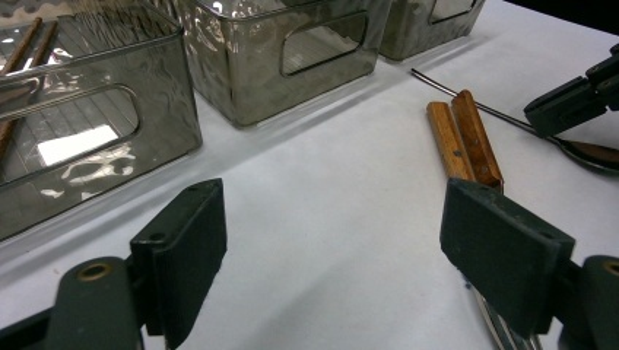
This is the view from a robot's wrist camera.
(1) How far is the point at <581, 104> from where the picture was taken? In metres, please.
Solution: It's roughly 0.22 metres from the lens.
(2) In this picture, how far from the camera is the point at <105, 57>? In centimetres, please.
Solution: Estimated at 13 centimetres.
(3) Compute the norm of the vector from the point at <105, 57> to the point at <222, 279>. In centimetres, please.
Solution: ~11 centimetres
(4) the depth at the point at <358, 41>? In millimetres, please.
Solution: About 263 millimetres.
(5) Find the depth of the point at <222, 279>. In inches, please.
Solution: Maybe 6 inches.
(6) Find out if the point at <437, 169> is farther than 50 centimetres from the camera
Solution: nope
